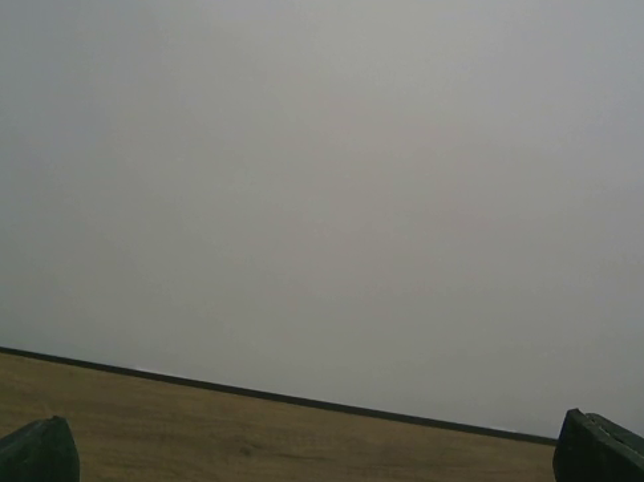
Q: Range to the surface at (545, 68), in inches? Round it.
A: It's about 23 inches away.
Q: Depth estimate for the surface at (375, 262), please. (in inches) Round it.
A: Estimated at 25 inches.
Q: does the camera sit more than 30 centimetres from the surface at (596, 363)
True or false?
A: true
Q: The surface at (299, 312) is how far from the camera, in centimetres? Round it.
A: Around 65 centimetres.
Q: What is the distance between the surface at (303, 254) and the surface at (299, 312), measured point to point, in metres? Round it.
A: They're about 0.08 metres apart.
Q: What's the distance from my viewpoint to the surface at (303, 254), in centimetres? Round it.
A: The camera is 62 centimetres from the surface at (303, 254).
